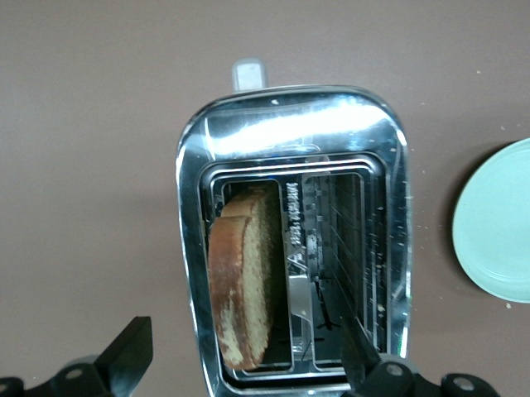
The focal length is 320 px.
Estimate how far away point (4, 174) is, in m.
0.39
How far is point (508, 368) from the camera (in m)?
0.42
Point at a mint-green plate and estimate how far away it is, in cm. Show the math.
Position in the image: (497, 223)
Opposite edges: (490, 157), (490, 294)
Apparent span = 294 - 157 = 137 px
Real span ≈ 16.6 cm
Depth = focal length * real span / apparent span = 320 * 16.6 / 137 = 38.8 cm
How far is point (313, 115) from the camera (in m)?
0.19
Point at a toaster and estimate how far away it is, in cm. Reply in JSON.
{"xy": [291, 133], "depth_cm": 19.3}
